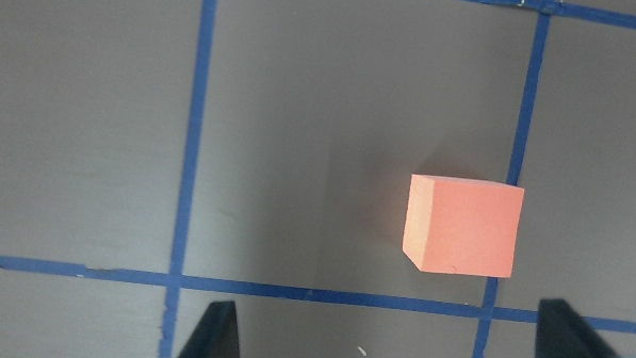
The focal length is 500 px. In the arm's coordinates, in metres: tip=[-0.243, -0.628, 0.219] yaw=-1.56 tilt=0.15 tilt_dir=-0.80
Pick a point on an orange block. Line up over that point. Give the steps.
Orange block: pixel (462, 220)
Spot straight below the gripper: (339, 215)
Error right in the picture ≈ 0.076 m
Error up in the picture ≈ 0.003 m
Picture right, in the arm's axes = (cos(yaw), sin(yaw)) = (cos(-1.56), sin(-1.56)) = (0.011, -1.000)
Picture up, in the arm's axes = (-sin(yaw), cos(yaw)) = (1.000, 0.011)
Move = error right × picture right + error up × picture up = 0.076 × (0.011, -1.000) + 0.003 × (1.000, 0.011) = (0.004, -0.076) m
Goal = tip + move = (-0.243, -0.628) + (0.004, -0.076) = (-0.239, -0.704) m
Length of the move = √(0.004² + (-0.076)²) = 0.076 m
Lined up to begin with (within 0.02 m)? 0.076 ≥ 0.02, so no
